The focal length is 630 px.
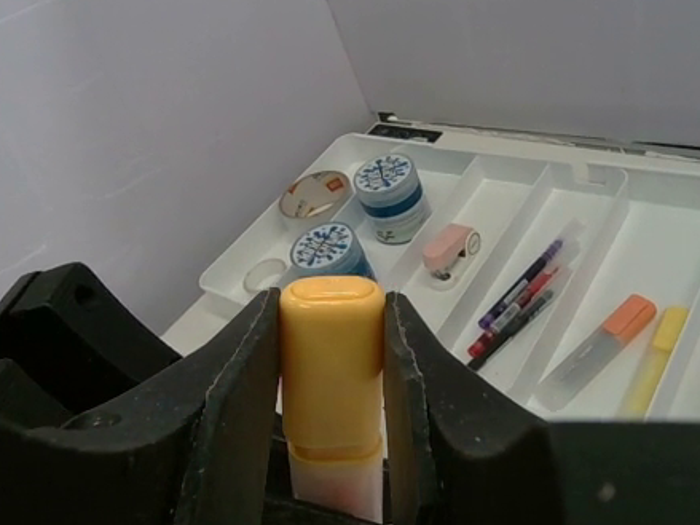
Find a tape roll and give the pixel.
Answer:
(316, 195)

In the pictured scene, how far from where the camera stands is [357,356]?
135mm

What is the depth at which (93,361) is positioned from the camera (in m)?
0.156

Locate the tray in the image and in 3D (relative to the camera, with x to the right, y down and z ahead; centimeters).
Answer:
(686,224), at (29.1, -3.3, 53.1)

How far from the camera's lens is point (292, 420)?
145 millimetres

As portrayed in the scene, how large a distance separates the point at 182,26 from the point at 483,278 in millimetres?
408

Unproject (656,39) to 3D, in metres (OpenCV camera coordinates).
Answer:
(0.287, -0.209, 0.570)

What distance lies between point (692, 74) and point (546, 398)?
13.72 inches

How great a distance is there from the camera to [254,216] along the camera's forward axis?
783 millimetres

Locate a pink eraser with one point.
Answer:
(450, 248)

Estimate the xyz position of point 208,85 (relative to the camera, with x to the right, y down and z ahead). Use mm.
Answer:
(-158, -197, 691)

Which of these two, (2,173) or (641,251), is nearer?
(641,251)

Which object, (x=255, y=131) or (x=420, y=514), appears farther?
(x=255, y=131)

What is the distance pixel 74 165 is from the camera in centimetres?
60.8

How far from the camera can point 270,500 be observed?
0.155 m

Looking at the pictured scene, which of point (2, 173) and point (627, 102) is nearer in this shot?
point (2, 173)

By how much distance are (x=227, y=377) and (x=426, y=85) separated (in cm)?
74.2

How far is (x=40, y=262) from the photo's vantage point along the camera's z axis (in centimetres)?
60.9

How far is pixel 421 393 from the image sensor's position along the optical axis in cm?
8.9

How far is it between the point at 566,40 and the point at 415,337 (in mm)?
605
